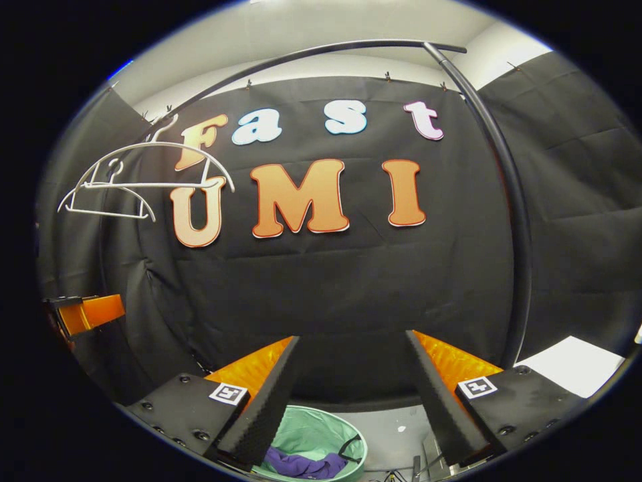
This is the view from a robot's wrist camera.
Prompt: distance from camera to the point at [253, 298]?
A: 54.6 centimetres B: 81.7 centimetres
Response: B

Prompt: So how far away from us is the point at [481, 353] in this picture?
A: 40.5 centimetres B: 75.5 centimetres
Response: B

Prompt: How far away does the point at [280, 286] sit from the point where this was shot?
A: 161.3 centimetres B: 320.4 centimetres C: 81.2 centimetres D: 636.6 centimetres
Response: C

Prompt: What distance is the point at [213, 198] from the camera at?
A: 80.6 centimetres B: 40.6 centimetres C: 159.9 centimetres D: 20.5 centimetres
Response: A

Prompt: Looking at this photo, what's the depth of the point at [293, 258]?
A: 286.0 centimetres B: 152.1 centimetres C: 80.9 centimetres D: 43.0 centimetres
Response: C

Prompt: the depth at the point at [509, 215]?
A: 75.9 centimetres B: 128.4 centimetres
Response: A

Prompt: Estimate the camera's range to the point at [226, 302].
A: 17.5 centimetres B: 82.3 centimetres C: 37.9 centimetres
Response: B

